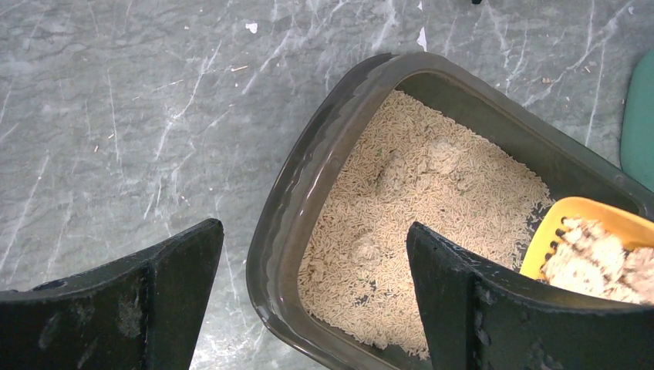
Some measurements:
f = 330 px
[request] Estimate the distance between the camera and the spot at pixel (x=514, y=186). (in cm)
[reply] 34.4 centimetres
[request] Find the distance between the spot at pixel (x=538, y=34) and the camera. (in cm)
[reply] 36.9 centimetres
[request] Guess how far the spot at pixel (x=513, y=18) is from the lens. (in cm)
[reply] 36.7 centimetres
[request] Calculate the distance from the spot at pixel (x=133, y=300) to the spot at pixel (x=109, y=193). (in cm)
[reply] 27.0 centimetres
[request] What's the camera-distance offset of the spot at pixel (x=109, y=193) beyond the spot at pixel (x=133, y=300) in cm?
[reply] 22.2 centimetres
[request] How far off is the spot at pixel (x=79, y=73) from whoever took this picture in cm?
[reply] 30.8 centimetres
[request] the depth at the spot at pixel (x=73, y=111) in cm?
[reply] 30.5 centimetres
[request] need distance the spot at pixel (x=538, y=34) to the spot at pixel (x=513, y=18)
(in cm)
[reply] 3.4 centimetres
